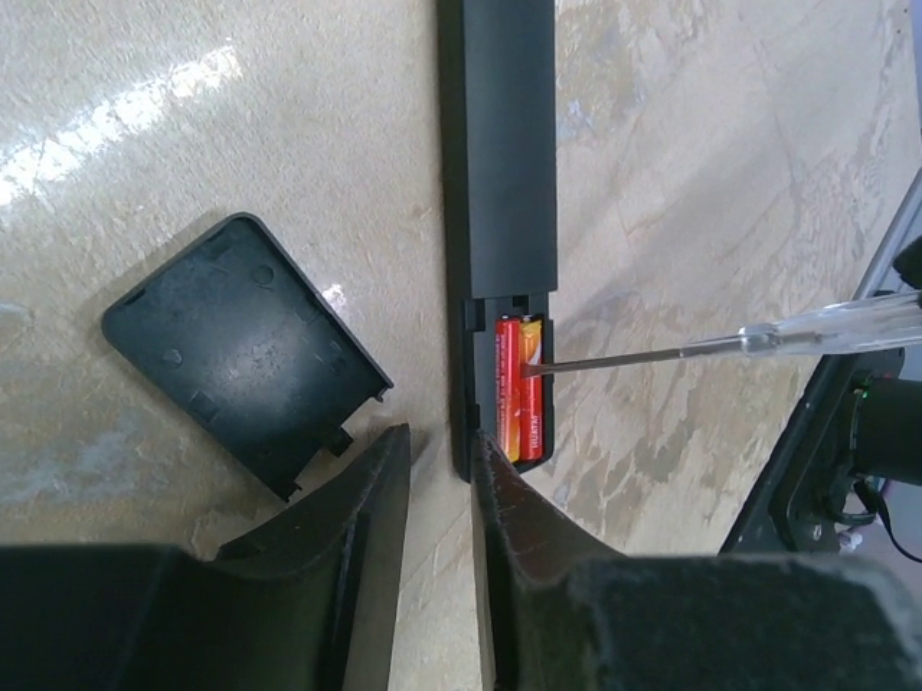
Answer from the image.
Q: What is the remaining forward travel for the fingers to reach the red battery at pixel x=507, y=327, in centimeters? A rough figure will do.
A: 3 centimeters
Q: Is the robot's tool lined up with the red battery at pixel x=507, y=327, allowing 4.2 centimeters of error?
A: yes
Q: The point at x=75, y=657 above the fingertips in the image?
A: no
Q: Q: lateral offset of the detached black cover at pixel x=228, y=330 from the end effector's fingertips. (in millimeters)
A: left 44 millimeters
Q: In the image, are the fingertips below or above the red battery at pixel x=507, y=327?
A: below
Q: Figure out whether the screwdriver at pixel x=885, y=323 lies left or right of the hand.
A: right
